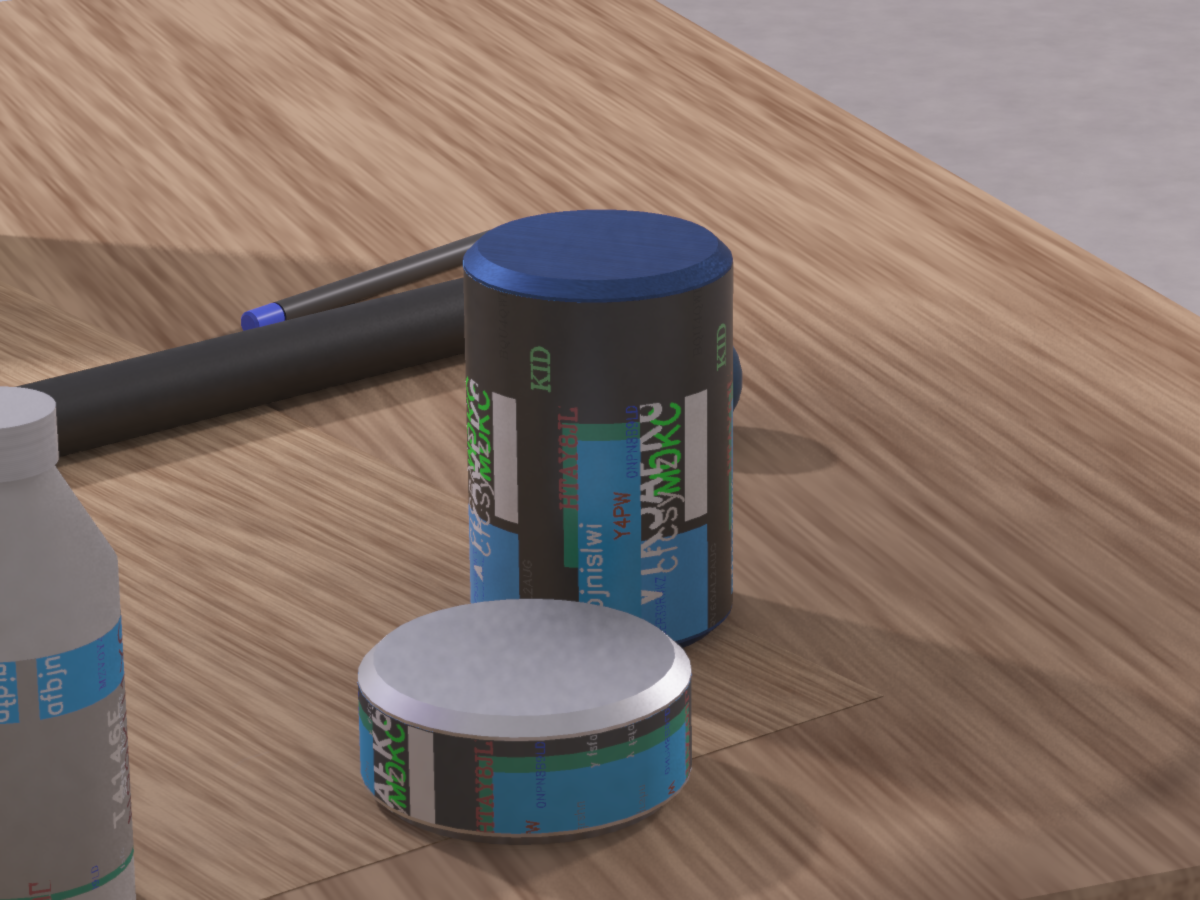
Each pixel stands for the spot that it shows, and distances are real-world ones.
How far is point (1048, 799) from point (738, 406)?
1.026 ft

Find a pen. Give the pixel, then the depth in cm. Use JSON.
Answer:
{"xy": [362, 284], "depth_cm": 144.6}

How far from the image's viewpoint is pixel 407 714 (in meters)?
1.03

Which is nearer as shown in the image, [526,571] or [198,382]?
[526,571]

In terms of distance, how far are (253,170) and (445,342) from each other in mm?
260

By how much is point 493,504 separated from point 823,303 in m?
0.33

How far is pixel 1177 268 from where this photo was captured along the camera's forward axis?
394.1 centimetres

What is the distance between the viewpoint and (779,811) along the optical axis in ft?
3.44

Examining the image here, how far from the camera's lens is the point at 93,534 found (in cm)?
96.4

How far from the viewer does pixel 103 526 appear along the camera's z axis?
1.24 metres

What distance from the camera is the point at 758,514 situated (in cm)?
124.9

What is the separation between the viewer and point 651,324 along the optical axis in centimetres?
110.8

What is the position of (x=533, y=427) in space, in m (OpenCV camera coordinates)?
(-0.018, -0.006, 1.119)

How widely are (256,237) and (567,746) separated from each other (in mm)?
540

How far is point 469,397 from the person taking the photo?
1.14m

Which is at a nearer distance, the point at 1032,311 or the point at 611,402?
the point at 611,402

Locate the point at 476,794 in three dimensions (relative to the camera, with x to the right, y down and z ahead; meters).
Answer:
(-0.031, 0.085, 1.024)

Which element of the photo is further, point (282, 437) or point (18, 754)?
point (282, 437)
